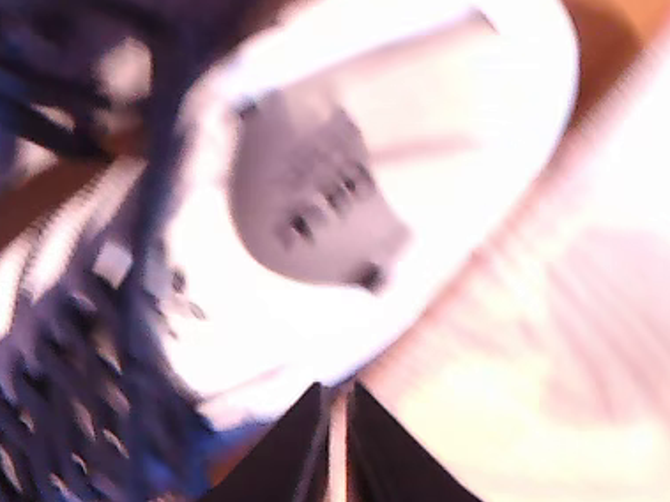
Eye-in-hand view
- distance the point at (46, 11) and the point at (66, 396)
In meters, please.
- approx. 0.110 meters
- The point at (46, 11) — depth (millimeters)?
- approx. 230 millimeters
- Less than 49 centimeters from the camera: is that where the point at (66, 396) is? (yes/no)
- yes
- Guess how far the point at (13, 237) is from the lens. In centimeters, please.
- approx. 27.8 centimeters
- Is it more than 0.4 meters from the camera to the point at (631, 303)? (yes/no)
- no
